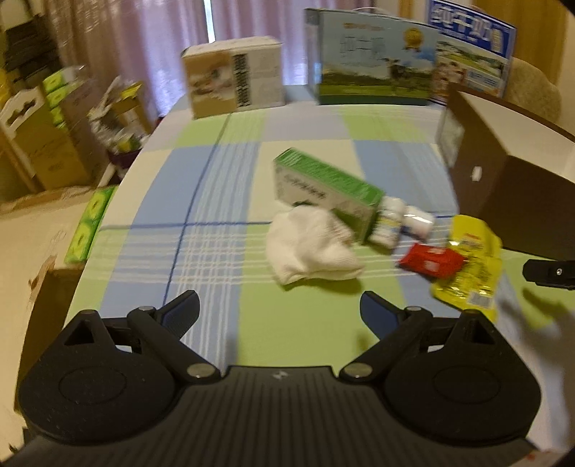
With x increasing rightward, is the step dx from the image centre to the red packet near (436, 261) positive?
=> yes
In an upside-down mirrored copy of this picture, flipped only top to bottom, which half holds the red packet near (436, 261): left or right?
=> right
